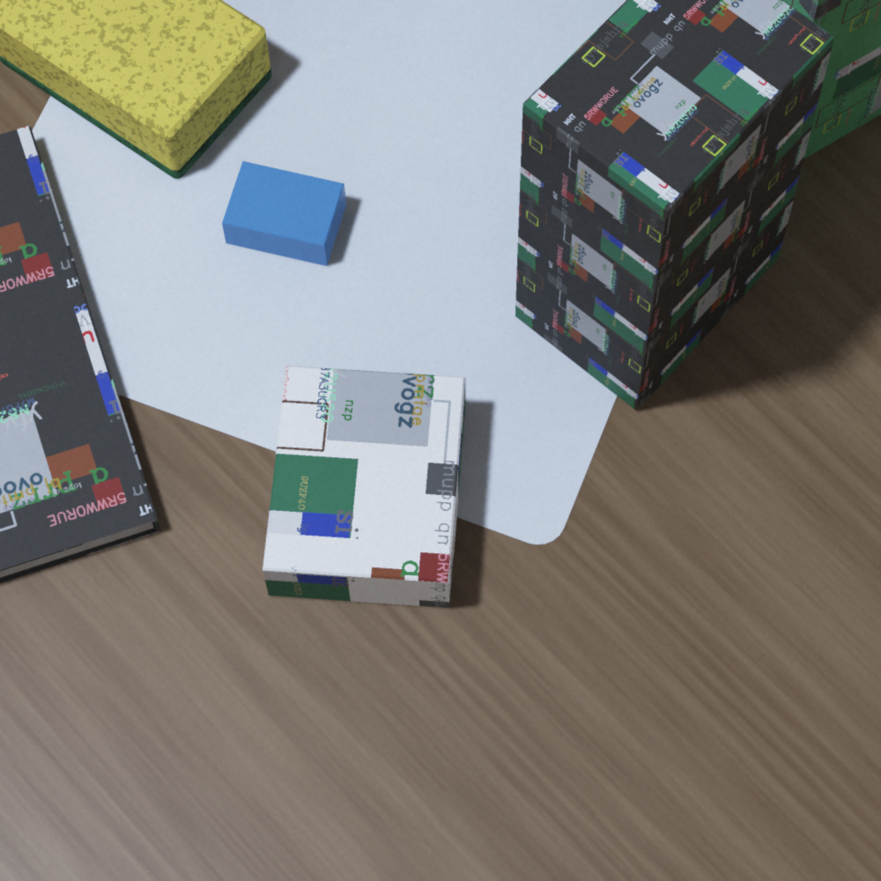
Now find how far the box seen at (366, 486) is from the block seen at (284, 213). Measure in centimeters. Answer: 13.3 cm
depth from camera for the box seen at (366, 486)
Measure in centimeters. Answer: 92.9 cm
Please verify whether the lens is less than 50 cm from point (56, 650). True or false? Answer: false
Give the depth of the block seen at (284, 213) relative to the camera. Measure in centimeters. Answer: 99.1 cm
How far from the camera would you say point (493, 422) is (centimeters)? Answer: 97.3 cm
